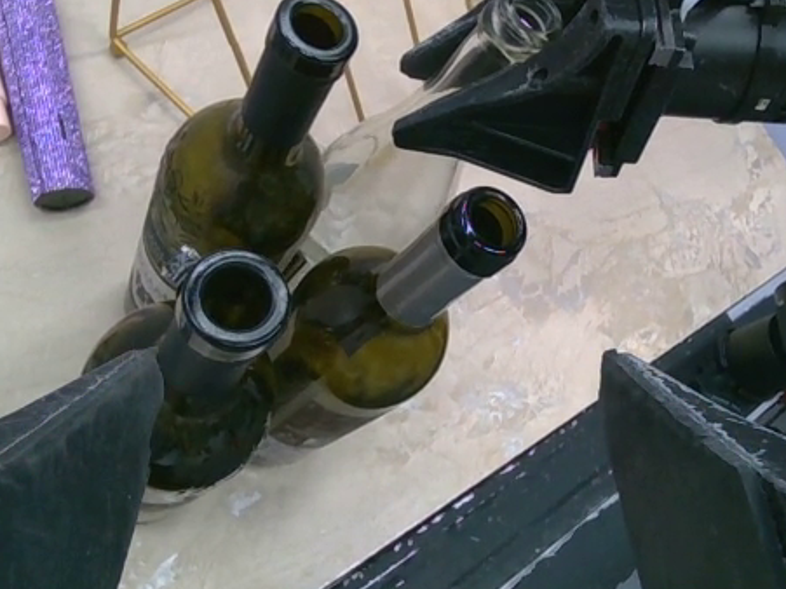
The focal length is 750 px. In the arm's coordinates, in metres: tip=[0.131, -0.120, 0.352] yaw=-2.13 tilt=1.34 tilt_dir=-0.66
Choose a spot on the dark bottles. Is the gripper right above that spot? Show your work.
Dark bottles: pixel (210, 389)
Going straight down, the gripper lands at: (221, 483)
Error right in the picture ≈ -0.017 m
Error up in the picture ≈ 0.018 m
Picture right, in the arm's axes = (cos(yaw), sin(yaw)) = (cos(-2.13), sin(-2.13)) = (-0.531, -0.848)
Picture up, in the arm's axes = (-sin(yaw), cos(yaw)) = (0.848, -0.531)
Move = error right × picture right + error up × picture up = -0.017 × (-0.531, -0.848) + 0.018 × (0.848, -0.531) = (0.024, 0.005) m
New position = tip + move = (0.131, -0.120) + (0.024, 0.005) = (0.155, -0.115) m
Distance to move = √(0.024² + 0.005²) = 0.025 m
Lined up (within 0.02 m)? 0.025 ≥ 0.02, so no
